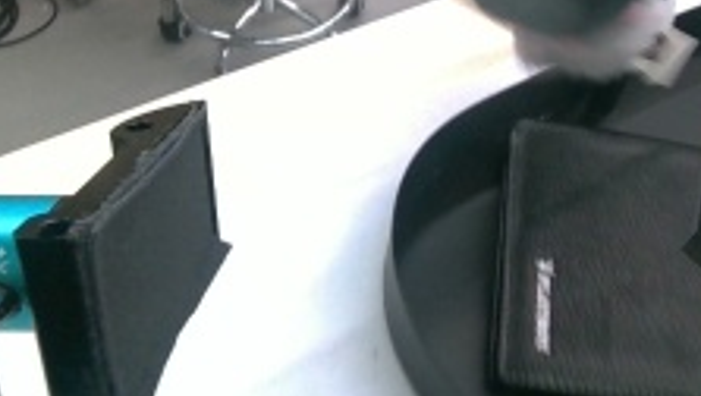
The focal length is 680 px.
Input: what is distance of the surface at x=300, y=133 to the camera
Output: 0.296 metres
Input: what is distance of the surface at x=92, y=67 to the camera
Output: 1.232 metres
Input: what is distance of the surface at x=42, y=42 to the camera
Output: 1.269 metres
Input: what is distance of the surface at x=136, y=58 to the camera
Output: 1.250 metres
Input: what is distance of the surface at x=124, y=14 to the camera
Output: 1.328 metres
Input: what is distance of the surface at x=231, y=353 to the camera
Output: 0.229 metres
